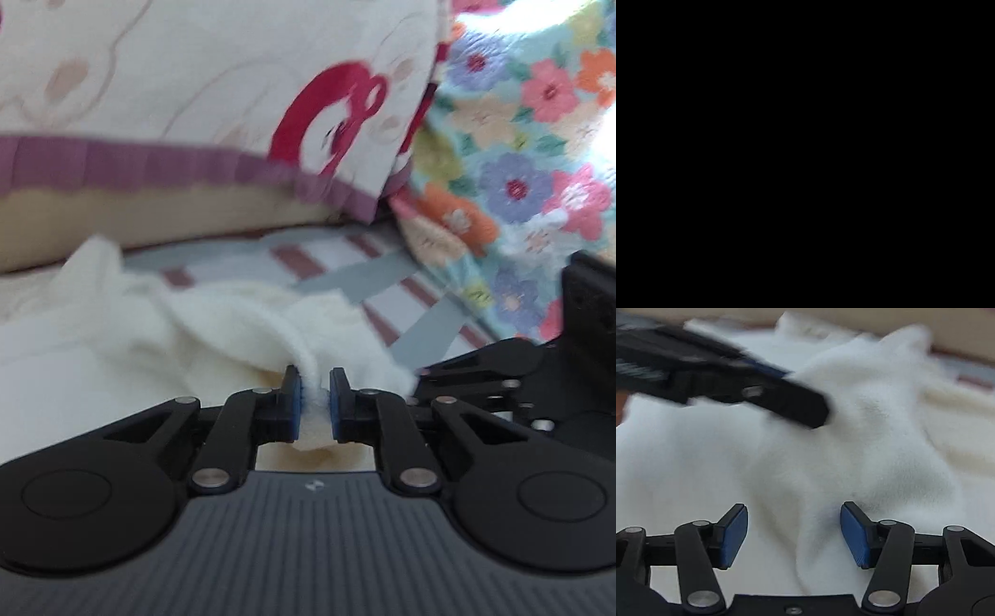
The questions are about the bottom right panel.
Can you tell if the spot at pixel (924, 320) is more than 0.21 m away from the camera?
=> yep
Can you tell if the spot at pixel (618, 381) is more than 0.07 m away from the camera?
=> yep
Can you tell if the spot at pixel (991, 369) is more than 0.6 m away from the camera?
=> nope
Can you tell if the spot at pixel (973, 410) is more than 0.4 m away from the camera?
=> nope
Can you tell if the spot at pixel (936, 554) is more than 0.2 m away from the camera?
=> nope
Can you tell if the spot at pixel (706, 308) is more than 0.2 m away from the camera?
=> yep
